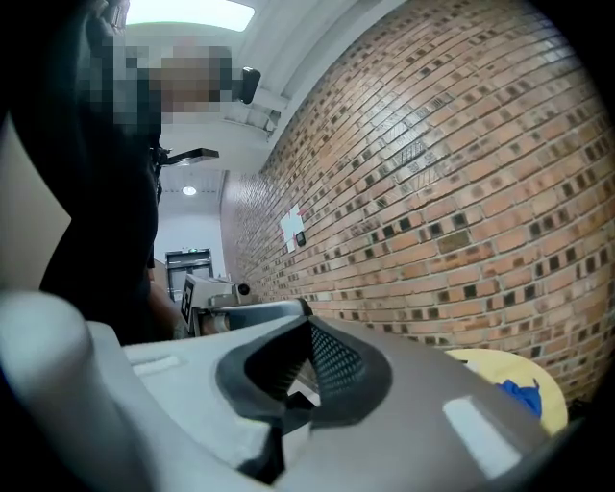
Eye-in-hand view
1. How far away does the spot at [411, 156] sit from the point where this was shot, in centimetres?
44.6 cm
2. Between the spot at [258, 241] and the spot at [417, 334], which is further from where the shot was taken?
the spot at [258, 241]
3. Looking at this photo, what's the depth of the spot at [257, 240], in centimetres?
187.7 cm
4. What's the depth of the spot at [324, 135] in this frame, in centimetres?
79.4 cm
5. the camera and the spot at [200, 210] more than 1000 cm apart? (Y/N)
N
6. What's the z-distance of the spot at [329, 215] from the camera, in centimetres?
82.9 cm
